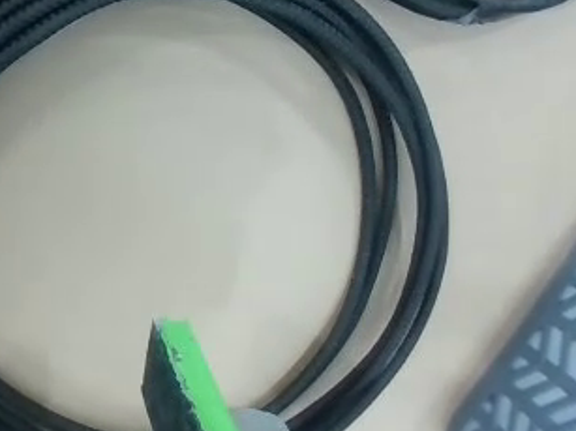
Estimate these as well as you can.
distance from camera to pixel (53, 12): 144mm
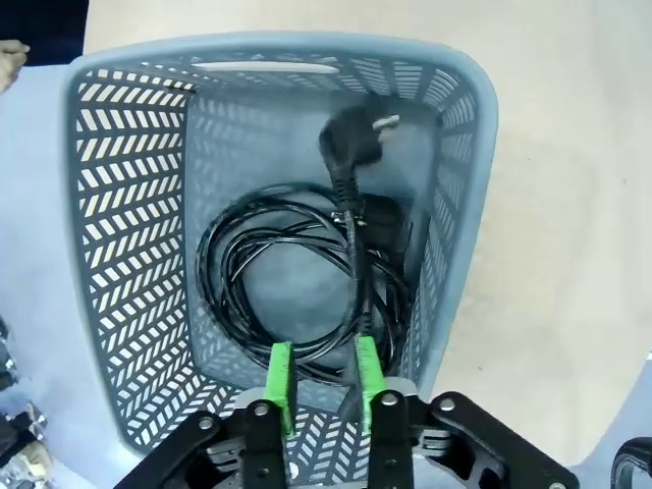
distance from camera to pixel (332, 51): 126mm
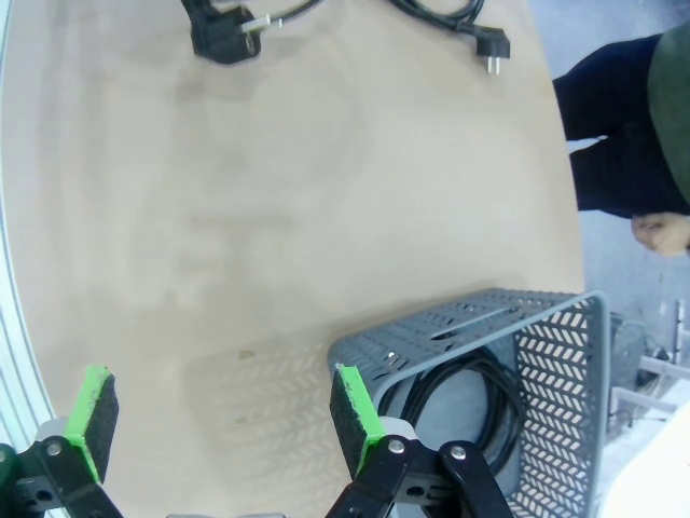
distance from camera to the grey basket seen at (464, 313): 309mm
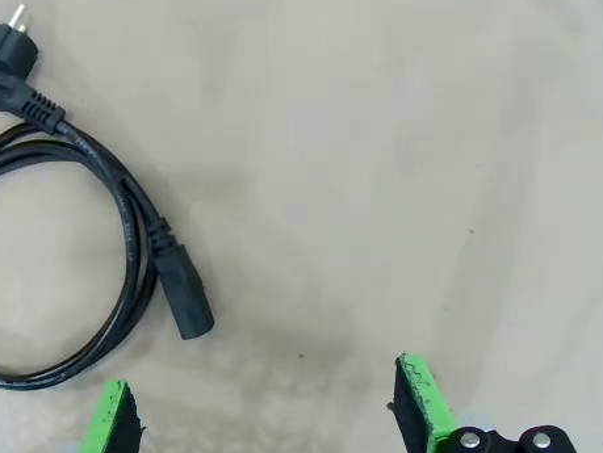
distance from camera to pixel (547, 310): 276mm
